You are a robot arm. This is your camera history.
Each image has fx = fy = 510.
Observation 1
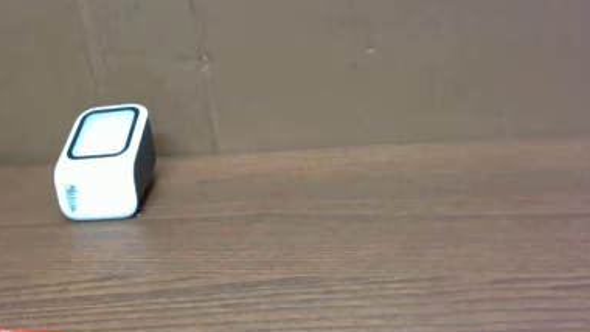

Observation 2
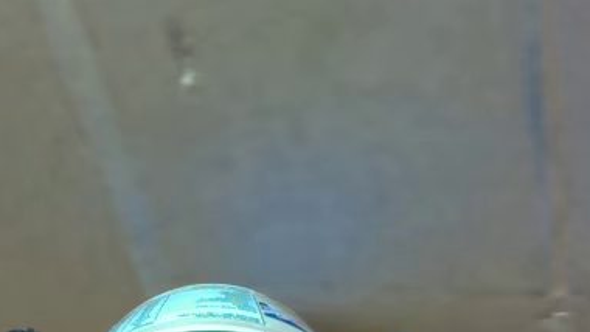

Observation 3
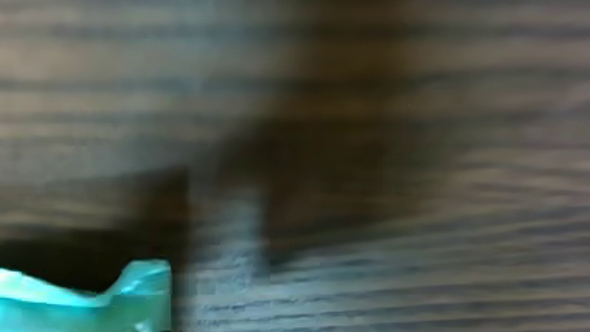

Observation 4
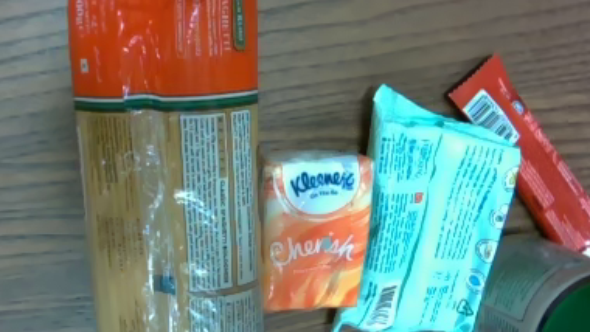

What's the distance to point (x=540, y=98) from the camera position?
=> 28.8 cm
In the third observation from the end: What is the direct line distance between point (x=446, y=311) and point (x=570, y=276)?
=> 3.8 cm
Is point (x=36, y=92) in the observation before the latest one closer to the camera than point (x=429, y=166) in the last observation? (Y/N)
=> Y
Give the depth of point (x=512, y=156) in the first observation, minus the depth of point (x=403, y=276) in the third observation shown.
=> 46.2 cm
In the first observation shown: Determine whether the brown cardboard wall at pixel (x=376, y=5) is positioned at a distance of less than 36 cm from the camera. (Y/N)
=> N
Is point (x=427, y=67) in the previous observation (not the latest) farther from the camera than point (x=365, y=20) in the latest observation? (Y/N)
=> N
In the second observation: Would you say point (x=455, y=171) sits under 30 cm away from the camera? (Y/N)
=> Y
